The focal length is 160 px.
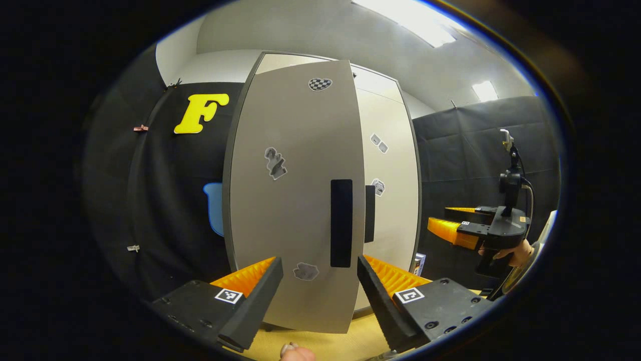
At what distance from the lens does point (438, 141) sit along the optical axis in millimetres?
1108

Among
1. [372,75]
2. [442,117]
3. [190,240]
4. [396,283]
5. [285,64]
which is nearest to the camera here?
[396,283]

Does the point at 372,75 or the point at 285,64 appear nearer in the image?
the point at 285,64

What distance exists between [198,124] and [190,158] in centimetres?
23.4

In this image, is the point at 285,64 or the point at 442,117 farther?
the point at 442,117

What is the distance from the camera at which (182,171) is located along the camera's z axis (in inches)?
23.71

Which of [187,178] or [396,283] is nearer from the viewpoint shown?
[396,283]

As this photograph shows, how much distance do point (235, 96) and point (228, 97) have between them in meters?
0.048

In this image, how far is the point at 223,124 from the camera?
738mm

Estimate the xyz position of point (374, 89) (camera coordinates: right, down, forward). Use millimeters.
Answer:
(200, -383, 465)

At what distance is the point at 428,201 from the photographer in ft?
3.946

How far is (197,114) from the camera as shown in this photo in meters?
0.648

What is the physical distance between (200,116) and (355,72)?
85.2 cm

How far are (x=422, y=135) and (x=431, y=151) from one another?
0.208 m

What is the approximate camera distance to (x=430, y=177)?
3.925 feet

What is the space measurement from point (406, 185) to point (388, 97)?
0.375m

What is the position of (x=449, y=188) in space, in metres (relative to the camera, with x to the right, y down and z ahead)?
(1.094, 0.053, 1.021)

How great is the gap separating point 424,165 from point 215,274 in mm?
1842

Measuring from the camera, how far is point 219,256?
64.1 cm

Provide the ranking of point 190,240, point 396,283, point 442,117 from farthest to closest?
1. point 442,117
2. point 190,240
3. point 396,283

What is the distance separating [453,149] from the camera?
3.177ft

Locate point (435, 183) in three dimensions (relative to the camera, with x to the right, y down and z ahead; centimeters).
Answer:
(103.2, 0.0, 114.8)

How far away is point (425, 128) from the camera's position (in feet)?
3.998
